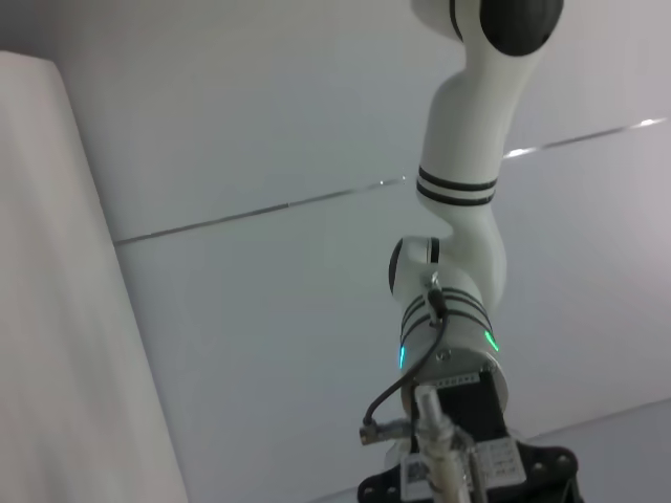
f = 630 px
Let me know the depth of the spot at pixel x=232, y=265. roughly 788 mm
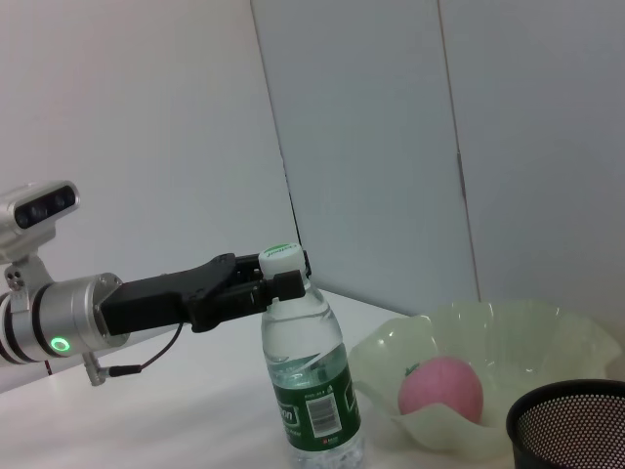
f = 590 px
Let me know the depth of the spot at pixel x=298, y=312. roughly 418 mm
